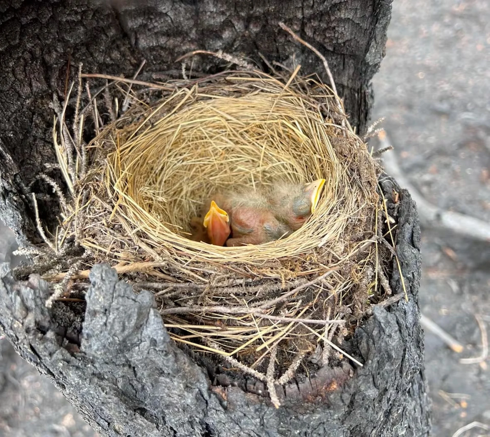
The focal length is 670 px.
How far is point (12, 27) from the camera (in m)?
0.275
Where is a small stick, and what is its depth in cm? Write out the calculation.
Position in the image: (246, 311)
Edge pixels: (161, 309), (345, 321)
Span in pixels = √((345 - 161)² + (321 - 309)²) = 184 px
Physical span ≈ 7.4 cm
Distance = focal length × physical span / span in pixels = 670 × 7.4 / 184 = 26.9 cm
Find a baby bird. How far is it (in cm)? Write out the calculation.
Position in the image: (250, 218)
Edge pixels: (220, 193), (278, 239)
Span in pixels = √((278 - 220)² + (239 - 193)²) = 74 px
Physical span ≈ 3.9 cm
Distance = focal length × physical span / span in pixels = 670 × 3.9 / 74 = 35.3 cm
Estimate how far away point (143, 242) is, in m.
0.294
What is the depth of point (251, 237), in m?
0.357
